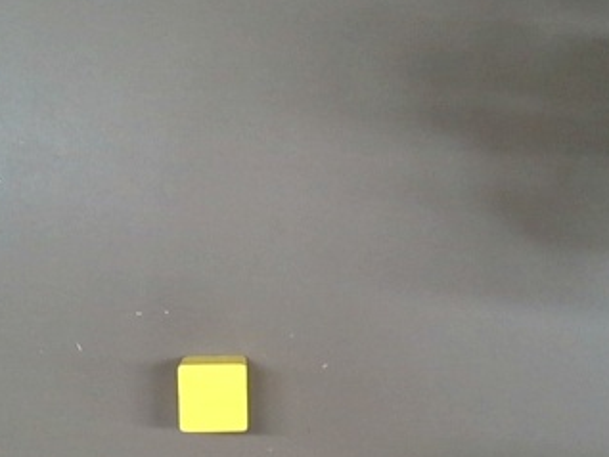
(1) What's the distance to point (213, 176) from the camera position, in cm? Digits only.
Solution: 58.2
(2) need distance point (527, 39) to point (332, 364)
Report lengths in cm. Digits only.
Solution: 29.6
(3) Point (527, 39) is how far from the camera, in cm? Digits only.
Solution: 60.7
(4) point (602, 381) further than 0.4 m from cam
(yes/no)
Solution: Yes.
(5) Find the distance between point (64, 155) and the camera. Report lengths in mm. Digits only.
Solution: 574
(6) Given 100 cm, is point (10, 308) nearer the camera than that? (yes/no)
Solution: Yes.
